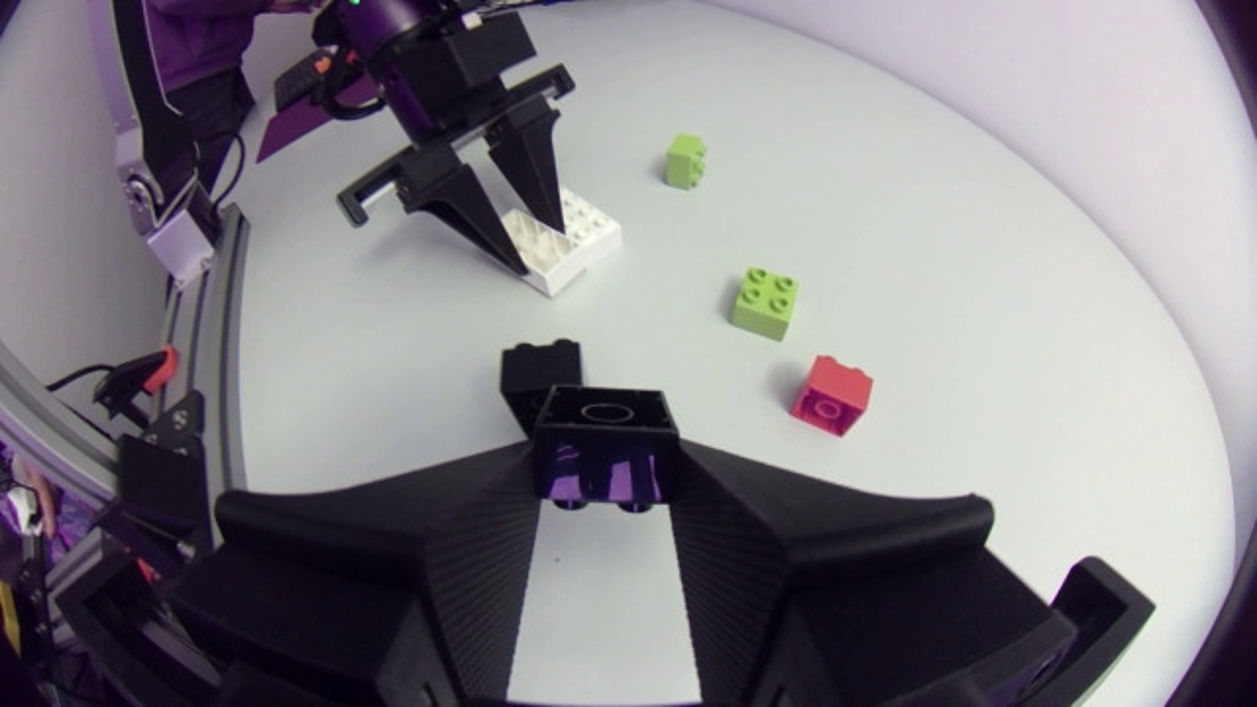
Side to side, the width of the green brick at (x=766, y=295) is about 0.030 m.
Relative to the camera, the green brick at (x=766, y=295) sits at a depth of 0.236 m.
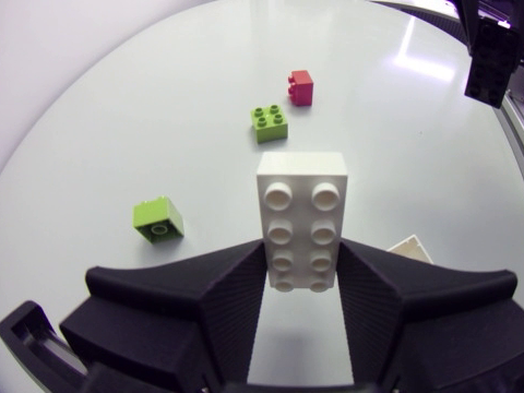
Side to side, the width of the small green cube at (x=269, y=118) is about 0.030 m.
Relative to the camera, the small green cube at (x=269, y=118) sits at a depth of 0.238 m.
